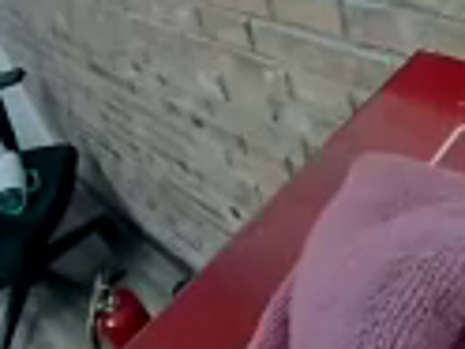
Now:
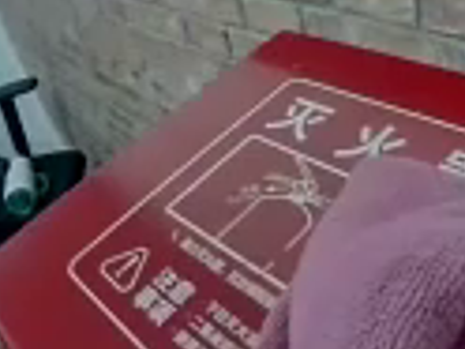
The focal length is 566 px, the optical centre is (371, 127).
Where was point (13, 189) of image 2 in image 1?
[3, 187]
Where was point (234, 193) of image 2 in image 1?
hidden
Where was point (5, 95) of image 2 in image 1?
out of view
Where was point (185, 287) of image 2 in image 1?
out of view
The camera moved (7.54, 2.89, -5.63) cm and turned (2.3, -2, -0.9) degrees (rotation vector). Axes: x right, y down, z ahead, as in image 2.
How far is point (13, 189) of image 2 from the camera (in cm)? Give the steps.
In image 1: (3, 187)
Lens distortion: too large to triangulate
Estimated depth: about 153.6 cm
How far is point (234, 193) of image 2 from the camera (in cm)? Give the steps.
In image 1: hidden, so can't triangulate
Estimated depth: about 20.2 cm
